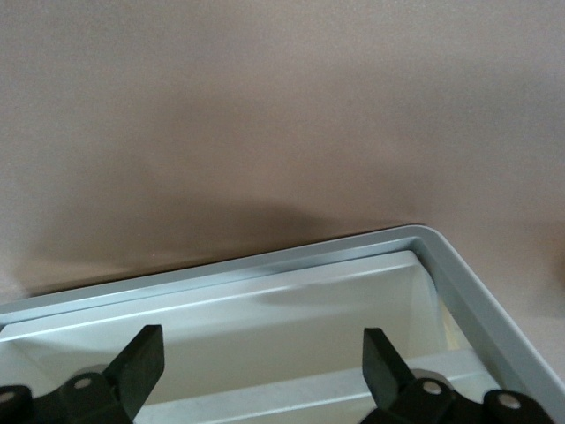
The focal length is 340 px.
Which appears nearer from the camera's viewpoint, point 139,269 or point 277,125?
point 277,125

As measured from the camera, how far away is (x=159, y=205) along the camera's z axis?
0.189 meters

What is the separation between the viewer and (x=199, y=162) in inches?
6.96

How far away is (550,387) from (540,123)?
0.126 m

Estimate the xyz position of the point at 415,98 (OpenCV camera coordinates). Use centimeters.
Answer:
(6.3, -5.6, 16.4)

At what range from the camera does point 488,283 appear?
236mm

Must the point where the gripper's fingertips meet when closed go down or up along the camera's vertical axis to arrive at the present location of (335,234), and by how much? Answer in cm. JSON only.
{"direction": "up", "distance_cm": 5.1}

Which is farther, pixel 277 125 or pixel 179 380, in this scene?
pixel 179 380

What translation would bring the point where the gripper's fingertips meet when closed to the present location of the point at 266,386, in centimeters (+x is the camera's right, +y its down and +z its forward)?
(0.2, 0.8, -2.3)

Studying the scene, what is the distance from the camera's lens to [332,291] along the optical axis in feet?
0.650

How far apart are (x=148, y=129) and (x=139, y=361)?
10.5cm

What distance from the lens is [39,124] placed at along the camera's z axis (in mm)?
161

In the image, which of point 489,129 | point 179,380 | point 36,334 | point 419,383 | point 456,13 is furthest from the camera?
point 179,380

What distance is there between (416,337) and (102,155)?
211 mm

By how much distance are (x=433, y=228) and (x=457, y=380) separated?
9.4 centimetres

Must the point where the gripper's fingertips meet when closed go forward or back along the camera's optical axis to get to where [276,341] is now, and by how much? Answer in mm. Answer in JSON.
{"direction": "forward", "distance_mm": 58}

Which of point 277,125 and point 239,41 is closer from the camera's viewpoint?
point 239,41

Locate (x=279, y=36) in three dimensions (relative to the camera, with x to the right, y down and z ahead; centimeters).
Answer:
(-0.3, -7.7, 14.6)

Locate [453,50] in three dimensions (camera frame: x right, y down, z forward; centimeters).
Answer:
(7.6, -7.4, 15.3)

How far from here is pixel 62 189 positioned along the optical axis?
0.181 m

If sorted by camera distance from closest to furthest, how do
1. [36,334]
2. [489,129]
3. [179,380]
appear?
[489,129] → [36,334] → [179,380]

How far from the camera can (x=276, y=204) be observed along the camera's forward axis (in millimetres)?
193

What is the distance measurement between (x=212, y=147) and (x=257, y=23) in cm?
6.1

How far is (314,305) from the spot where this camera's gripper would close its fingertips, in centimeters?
5.1

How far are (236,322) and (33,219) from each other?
129mm

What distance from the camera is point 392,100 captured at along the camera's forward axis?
16.4 cm

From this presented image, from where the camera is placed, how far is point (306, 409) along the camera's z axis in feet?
0.442
